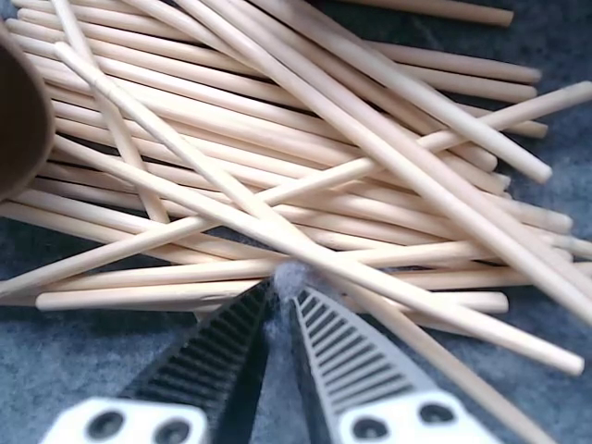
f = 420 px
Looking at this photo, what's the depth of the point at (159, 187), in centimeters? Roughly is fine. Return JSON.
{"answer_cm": 13}

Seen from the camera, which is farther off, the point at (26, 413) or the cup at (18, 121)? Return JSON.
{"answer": "point at (26, 413)"}

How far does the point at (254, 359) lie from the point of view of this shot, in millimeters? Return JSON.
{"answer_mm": 96}

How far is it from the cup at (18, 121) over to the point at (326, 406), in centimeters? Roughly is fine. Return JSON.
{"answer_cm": 12}

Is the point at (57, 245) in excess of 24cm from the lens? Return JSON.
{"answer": false}

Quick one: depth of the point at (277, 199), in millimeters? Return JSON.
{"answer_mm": 125}

